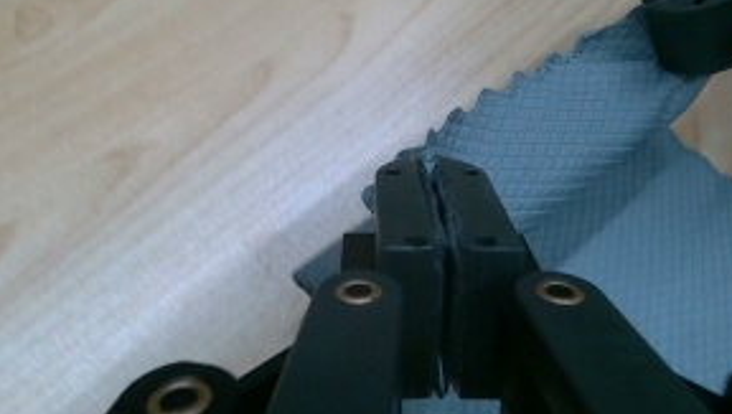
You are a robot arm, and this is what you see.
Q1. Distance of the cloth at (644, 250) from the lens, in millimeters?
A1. It's roughly 144 mm from the lens.

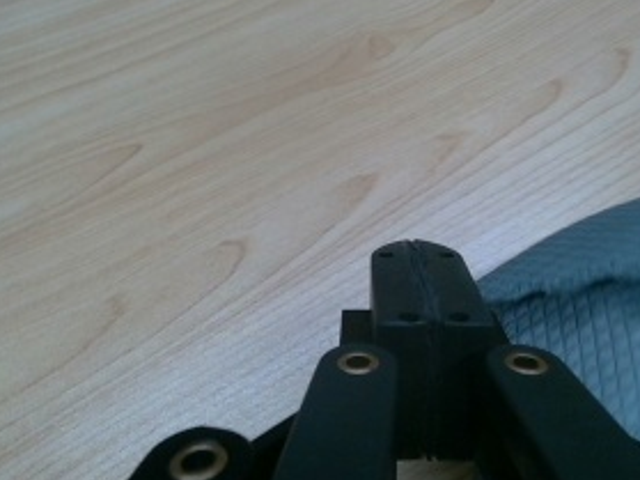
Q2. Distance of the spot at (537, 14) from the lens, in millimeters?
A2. It's roughly 209 mm from the lens.

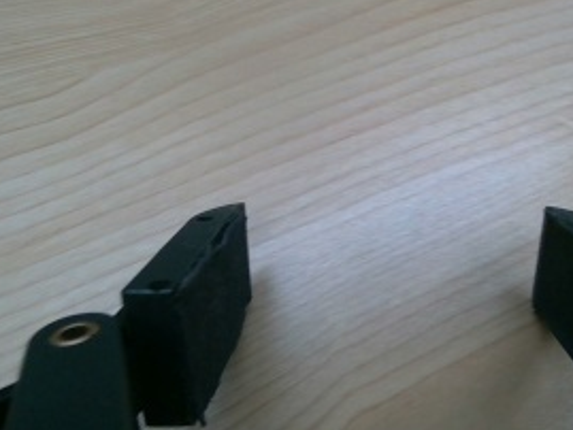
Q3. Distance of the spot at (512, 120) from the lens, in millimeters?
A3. It's roughly 126 mm from the lens.

